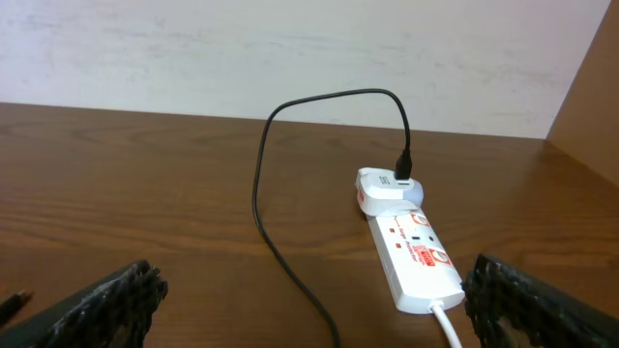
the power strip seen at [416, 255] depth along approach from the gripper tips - 7 in
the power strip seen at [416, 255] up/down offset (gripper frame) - 5 in down
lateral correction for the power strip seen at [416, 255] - right
